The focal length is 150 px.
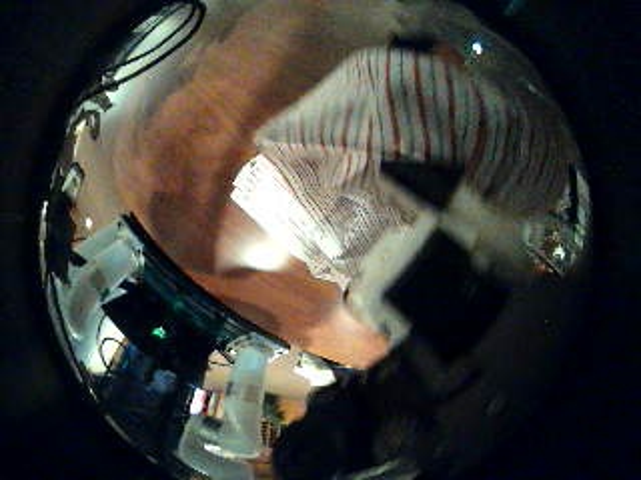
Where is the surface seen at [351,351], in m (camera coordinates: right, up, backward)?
(0.080, -0.253, -0.277)

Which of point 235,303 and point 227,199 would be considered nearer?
point 227,199

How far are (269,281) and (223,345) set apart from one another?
404mm

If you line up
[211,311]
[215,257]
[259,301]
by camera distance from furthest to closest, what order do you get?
1. [211,311]
2. [259,301]
3. [215,257]

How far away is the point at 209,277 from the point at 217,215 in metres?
0.102

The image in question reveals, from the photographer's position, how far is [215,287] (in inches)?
7.80

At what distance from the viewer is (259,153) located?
0.129m

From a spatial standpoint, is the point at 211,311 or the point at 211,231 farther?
the point at 211,311

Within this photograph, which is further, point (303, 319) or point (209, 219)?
point (303, 319)

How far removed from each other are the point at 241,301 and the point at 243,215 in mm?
139

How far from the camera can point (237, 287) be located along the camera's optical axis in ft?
0.646

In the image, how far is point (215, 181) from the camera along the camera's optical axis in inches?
5.50

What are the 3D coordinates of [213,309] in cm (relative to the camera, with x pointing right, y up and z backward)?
(-24.5, -17.5, -29.7)

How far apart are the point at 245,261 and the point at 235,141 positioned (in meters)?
0.139

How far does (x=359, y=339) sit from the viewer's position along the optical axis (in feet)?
0.839

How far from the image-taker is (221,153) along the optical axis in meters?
0.128

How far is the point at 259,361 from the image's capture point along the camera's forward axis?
317 millimetres

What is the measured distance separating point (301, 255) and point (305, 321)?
0.432ft

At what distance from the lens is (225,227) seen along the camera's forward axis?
16.1 cm

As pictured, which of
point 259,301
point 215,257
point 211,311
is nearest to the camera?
point 215,257

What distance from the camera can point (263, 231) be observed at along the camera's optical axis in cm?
16.3

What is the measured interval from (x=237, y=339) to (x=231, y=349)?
0.080m

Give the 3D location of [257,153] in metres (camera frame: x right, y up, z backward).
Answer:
(-0.057, 0.082, -0.131)
